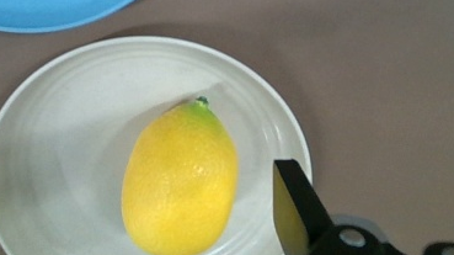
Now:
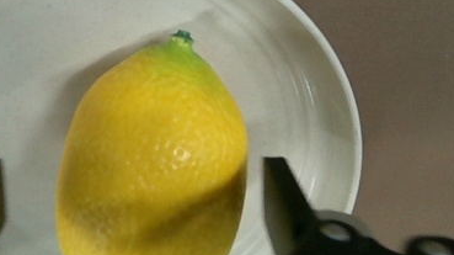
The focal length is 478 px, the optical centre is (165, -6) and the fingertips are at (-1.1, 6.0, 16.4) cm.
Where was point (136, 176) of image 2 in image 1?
[172, 180]
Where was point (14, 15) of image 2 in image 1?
[100, 79]
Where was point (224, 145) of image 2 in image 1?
[222, 165]
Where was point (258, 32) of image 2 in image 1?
[250, 98]
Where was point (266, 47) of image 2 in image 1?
[254, 108]
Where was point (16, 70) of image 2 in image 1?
[98, 111]
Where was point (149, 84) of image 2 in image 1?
[182, 128]
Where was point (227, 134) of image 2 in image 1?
[224, 159]
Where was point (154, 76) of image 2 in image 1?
[184, 124]
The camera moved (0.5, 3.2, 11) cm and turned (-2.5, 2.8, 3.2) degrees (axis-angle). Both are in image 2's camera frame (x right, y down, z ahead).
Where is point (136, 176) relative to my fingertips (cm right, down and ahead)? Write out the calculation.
Same point in image 1: (172, 180)
Lens distortion: small
Corrected for the turn = (172, 180) rotated by (2.5, -2.8, -3.2) degrees = (158, 156)
Shift in x = 158 - 136 = 22 px
Pixels from centre = 158 - 165 = -7 px
Depth = (focal length * move right - pixels from centre * move ahead) / shift = (478 * 0.5 - (-7) * 11) / 22 = (239 - (-77)) / 22 = 316 / 22 = 14.4 cm
Right of the camera = (x - centre x) * depth / focal length = (136 - 165) * 14.4 / 478 = -0.9 cm
Down from the camera = (y - centre y) * depth / focal length = (176 - (-6)) * 14.4 / 478 = 5.5 cm
From the fingertips = (right, down, depth) - fingertips = (-0.9, 5.5, 14.4) - (-1.1, 6.0, 16.4) = (0.2, -0.5, -2.0) cm
Between the fingers? yes
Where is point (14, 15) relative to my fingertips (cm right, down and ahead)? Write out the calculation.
Same point in image 1: (100, 79)
Lens distortion: small
Corrected for the turn = (100, 79) rotated by (2.5, -2.8, -3.2) degrees = (81, 62)
Shift in x = 81 - 14 = 67 px
Pixels from centre = 81 - 165 = -84 px
Depth = (focal length * move right - pixels from centre * move ahead) / shift = (478 * 0.5 - (-84) * 11) / 67 = (239 - (-924)) / 67 = 1163 / 67 = 17.4 cm
Right of the camera = (x - centre x) * depth / focal length = (14 - 165) * 17.4 / 478 = -5.5 cm
Down from the camera = (y - centre y) * depth / focal length = (15 - (-6)) * 17.4 / 478 = 0.8 cm
From the fingertips = (right, down, depth) - fingertips = (-5.5, 0.8, 17.4) - (-1.1, 6.0, 16.4) = (-4.4, -5.2, 1.0) cm
Between the fingers? no
